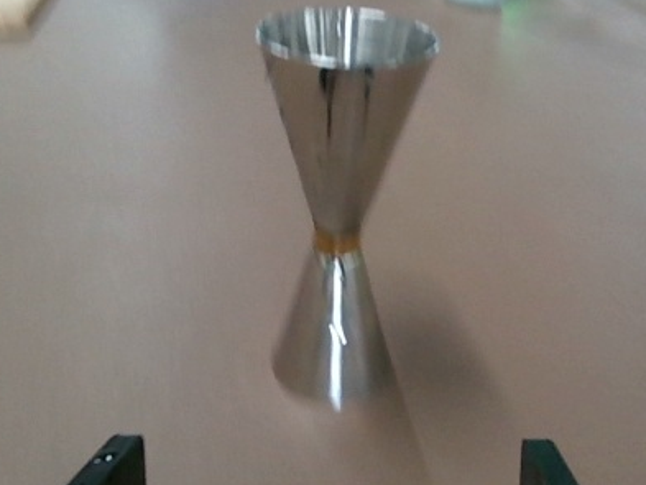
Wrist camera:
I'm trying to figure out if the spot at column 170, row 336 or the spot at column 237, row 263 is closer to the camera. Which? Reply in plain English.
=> That's the spot at column 170, row 336.
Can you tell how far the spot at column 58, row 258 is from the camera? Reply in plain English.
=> It's 271 mm away.
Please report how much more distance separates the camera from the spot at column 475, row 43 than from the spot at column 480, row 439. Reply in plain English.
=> I'd say 362 mm.
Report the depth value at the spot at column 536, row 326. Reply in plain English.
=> 242 mm or so.
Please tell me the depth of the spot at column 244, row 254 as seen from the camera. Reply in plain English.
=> The spot at column 244, row 254 sits about 277 mm away.
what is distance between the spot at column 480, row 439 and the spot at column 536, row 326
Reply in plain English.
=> About 63 mm apart.
